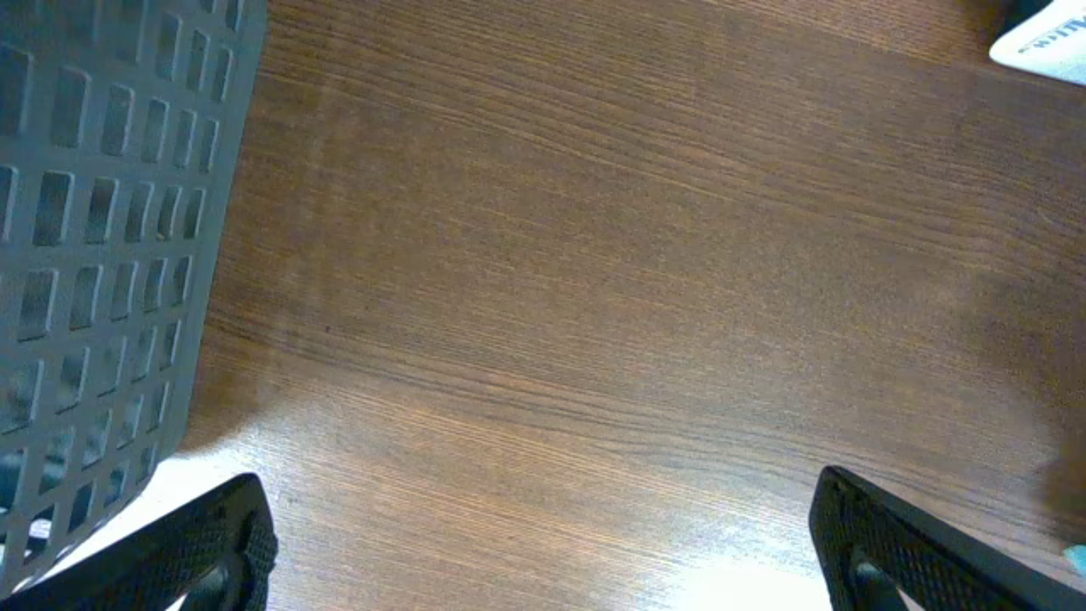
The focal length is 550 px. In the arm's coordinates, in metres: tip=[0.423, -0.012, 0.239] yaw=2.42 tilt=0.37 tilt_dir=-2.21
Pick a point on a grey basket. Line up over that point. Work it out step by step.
Grey basket: at (126, 70)
Going straight down, the gripper lands at: (557, 325)
Gap right in the picture ≈ -0.175 m
Gap up in the picture ≈ 0.117 m
Picture right, in the arm's axes = (cos(yaw), sin(yaw)) = (cos(2.42), sin(2.42)) = (-0.751, 0.661)
Picture up, in the arm's axes = (-sin(yaw), cos(yaw)) = (-0.661, -0.751)
Move = gap right × picture right + gap up × picture up = -0.175 × (-0.751, 0.661) + 0.117 × (-0.661, -0.751) = (0.054, -0.204) m
Target = tip + move = (0.423, -0.012) + (0.054, -0.204) = (0.477, -0.216) m
Length of the move = √(0.054² + (-0.204)²) = 0.211 m
Lined up before the move (within 0.02 m)? 0.211 ≥ 0.02, so no
